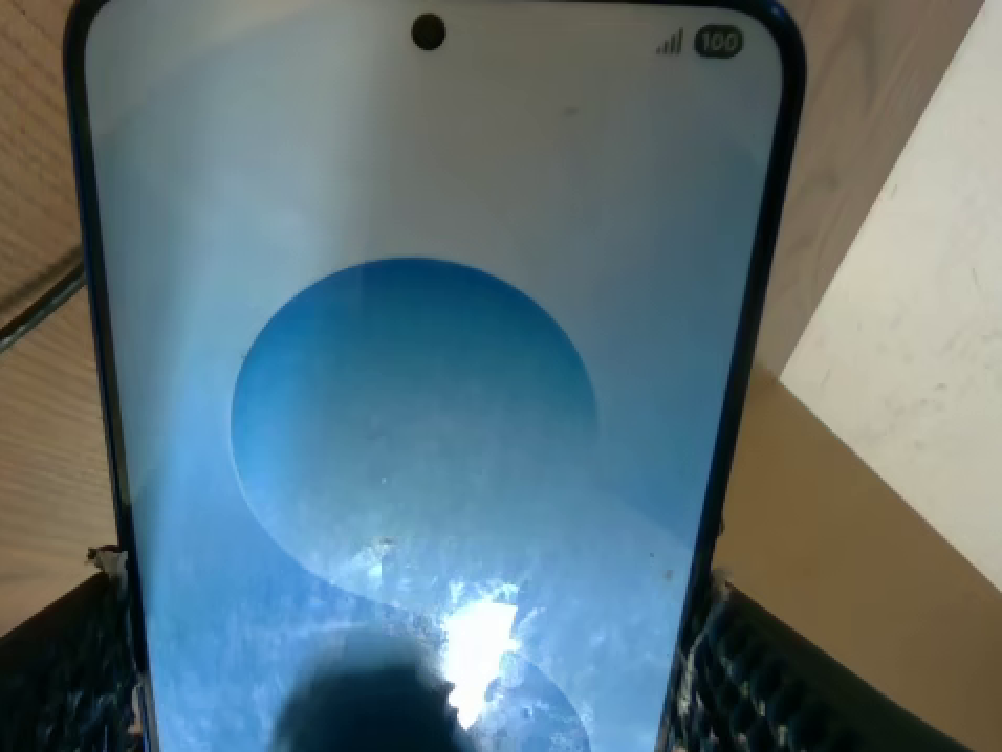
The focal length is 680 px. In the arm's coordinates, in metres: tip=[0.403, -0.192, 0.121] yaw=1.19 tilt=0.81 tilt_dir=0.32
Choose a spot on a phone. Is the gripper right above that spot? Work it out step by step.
Phone: pixel (430, 200)
Spot straight below the gripper: (413, 617)
Gap right in the image ≈ 0.020 m
Gap up in the image ≈ 0.046 m
Image right, in the arm's axes = (cos(yaw), sin(yaw)) = (cos(1.19), sin(1.19)) = (0.372, 0.928)
Image up, in the arm's axes = (-sin(yaw), cos(yaw)) = (-0.928, 0.372)
Move = gap right × image right + gap up × image up = 0.020 × (0.372, 0.928) + 0.046 × (-0.928, 0.372) = (-0.035, 0.036) m
Target = tip + move = (0.403, -0.192) + (-0.035, 0.036) = (0.368, -0.156) m
Length of the move = √((-0.035)² + 0.036²) = 0.050 m
Lined up (within 0.02 m)? 0.050 ≥ 0.02, so no
